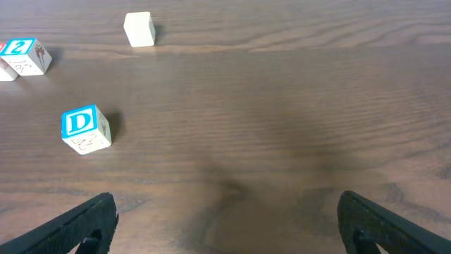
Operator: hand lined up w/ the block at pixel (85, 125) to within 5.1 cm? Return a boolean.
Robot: False
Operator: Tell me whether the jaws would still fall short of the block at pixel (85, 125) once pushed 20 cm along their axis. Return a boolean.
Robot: False
